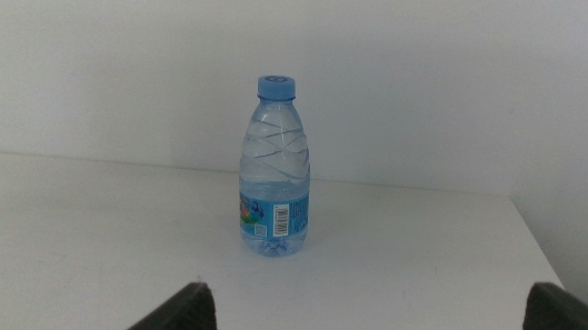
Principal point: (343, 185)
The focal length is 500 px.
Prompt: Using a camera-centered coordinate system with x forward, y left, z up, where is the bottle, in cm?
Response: (44.8, 6.1, 0.5)

